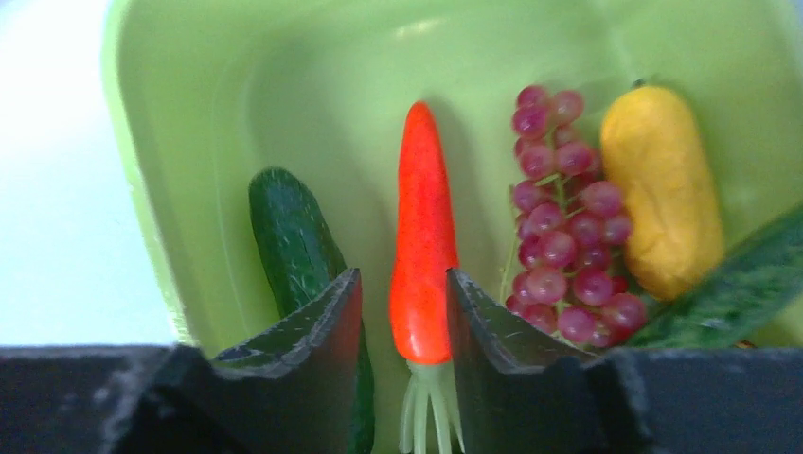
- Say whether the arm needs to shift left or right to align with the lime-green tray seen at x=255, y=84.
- Left
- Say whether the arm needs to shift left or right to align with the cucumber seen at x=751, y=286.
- Right
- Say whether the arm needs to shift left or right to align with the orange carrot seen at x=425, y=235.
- Right
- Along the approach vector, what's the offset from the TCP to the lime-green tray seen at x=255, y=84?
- Around 0.140 metres
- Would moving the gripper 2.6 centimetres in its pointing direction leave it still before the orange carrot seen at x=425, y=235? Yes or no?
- Yes
